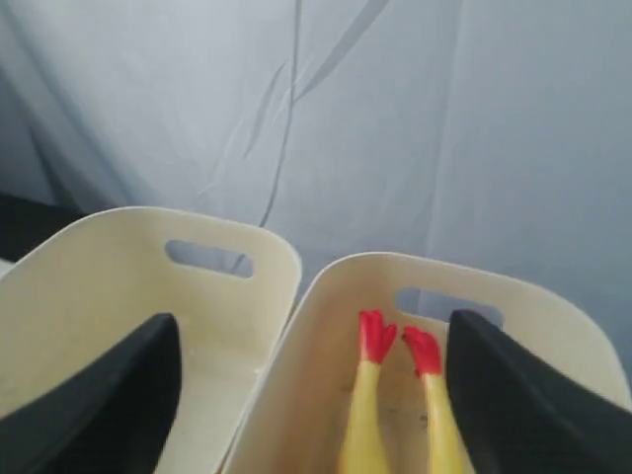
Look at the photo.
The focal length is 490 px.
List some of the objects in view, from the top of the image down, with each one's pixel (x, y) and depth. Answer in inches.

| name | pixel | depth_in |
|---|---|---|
| beige plastic bin | [93, 282] | 14.5 |
| beige plastic bin | [296, 422] | 12.1 |
| yellow rubber chicken toy | [444, 457] | 10.4 |

